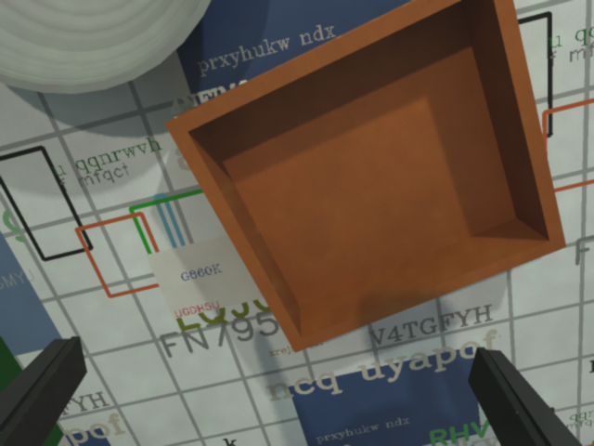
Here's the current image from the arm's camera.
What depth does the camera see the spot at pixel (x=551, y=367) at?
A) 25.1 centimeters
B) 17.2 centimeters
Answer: A
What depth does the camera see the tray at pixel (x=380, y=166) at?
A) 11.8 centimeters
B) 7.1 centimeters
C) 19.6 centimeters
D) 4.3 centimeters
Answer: C
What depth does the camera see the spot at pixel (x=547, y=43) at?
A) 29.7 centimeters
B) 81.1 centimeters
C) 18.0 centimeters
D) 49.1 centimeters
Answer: C
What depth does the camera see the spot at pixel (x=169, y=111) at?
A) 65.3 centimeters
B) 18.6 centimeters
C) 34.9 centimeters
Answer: B
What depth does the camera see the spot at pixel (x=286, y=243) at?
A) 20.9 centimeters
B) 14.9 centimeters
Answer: A
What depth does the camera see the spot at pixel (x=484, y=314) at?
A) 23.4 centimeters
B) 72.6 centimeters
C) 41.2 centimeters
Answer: A
